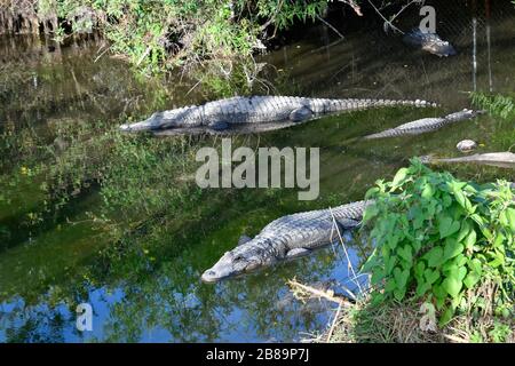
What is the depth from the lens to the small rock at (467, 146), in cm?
862.5
